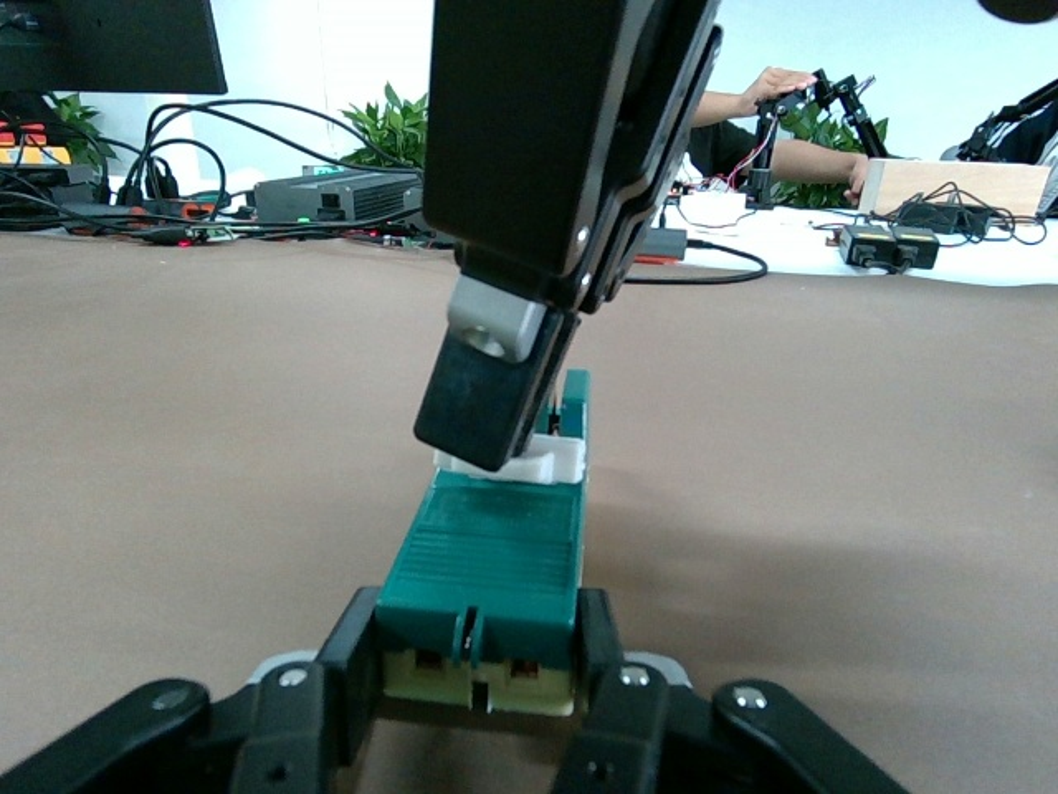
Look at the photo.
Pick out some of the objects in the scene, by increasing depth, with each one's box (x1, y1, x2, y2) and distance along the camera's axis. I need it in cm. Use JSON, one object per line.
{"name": "gray metal box", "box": [255, 170, 420, 223], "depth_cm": 70.3}
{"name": "black monitor", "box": [0, 0, 226, 94], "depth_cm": 76.4}
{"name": "black power adapter", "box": [893, 202, 997, 238], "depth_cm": 93.8}

